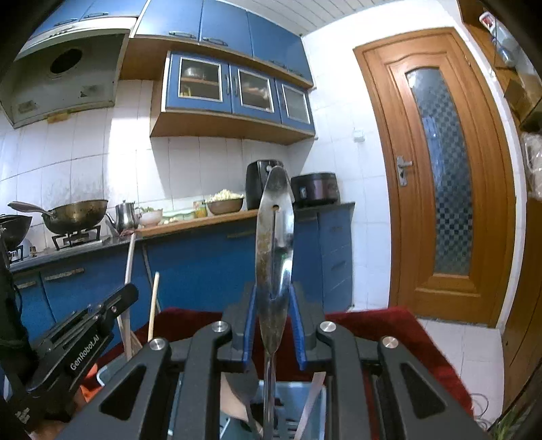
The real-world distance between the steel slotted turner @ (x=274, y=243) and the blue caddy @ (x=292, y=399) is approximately 119 millimetres.
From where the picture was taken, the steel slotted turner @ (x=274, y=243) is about 128 millimetres away.
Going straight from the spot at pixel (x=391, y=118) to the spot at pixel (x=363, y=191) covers 531 millimetres.
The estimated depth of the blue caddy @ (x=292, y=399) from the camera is 119 millimetres.
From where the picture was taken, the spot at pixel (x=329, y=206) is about 1126 millimetres away.
